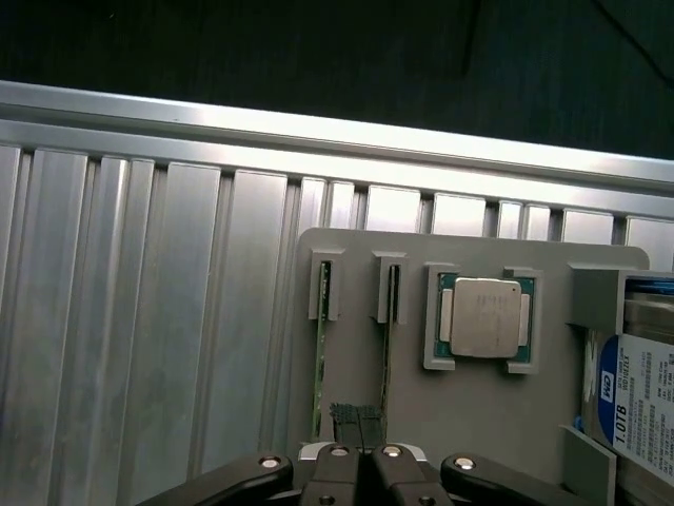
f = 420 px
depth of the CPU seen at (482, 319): 22.6 cm
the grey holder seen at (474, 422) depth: 23.8 cm
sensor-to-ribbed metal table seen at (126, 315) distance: 24.1 cm
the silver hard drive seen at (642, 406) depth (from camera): 19.1 cm
